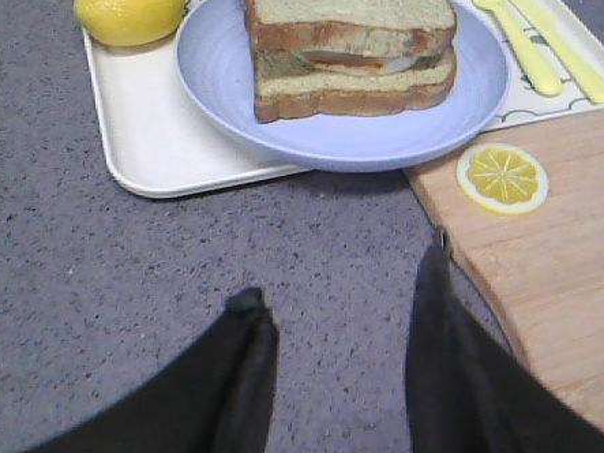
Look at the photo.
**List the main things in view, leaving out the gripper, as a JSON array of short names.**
["sandwich", "plate", "white tray", "yellow fruit", "yellow utensils", "wooden board", "lemon slice", "countertop"]

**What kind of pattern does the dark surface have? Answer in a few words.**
Small light speckles

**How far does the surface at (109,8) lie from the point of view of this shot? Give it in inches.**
about 17.7 in

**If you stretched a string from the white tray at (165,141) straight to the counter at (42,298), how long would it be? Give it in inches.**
about 4.9 in

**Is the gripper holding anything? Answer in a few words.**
No, it's empty.

